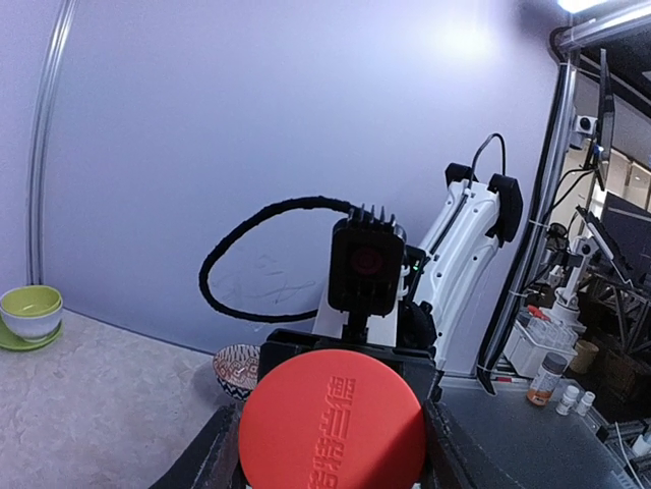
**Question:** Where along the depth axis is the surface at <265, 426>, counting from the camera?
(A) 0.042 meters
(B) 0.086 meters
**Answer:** (B) 0.086 meters

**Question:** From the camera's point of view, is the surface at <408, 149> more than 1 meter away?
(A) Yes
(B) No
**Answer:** (B) No

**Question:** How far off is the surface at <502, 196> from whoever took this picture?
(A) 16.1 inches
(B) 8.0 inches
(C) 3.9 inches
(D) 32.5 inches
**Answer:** (A) 16.1 inches

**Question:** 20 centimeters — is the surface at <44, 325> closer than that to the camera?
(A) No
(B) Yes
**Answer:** (A) No

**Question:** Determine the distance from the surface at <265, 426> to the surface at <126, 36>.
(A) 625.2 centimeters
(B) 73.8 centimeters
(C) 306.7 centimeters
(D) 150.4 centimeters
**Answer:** (B) 73.8 centimeters

